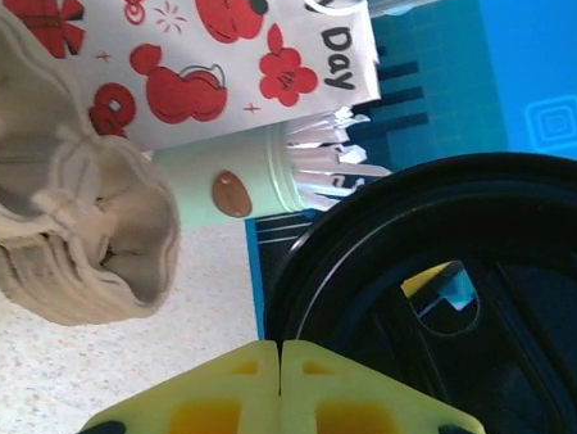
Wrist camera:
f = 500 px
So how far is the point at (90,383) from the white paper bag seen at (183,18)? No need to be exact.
29 centimeters.
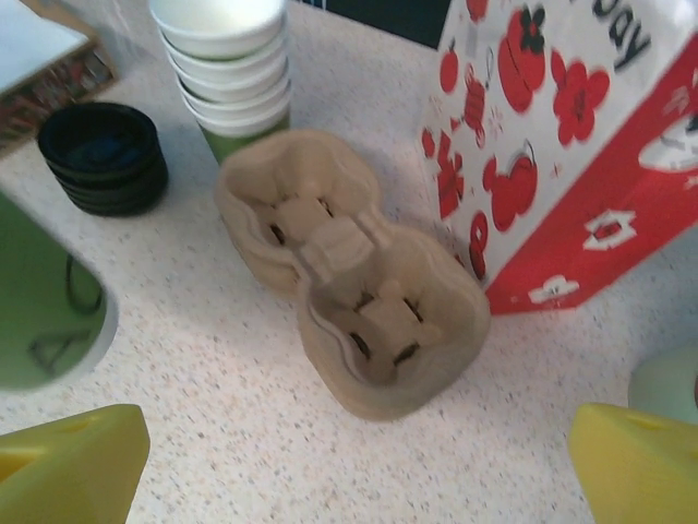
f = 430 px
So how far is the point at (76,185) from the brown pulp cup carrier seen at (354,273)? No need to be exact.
25 centimeters.
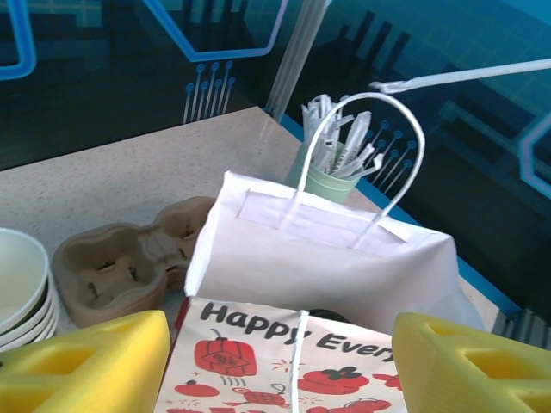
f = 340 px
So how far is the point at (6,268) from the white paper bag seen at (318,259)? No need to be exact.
26 centimeters.
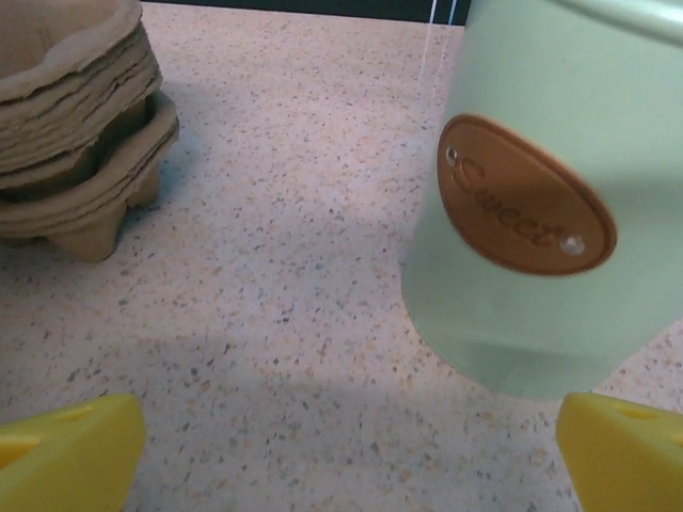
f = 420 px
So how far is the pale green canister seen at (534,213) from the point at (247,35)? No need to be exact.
35 centimeters.
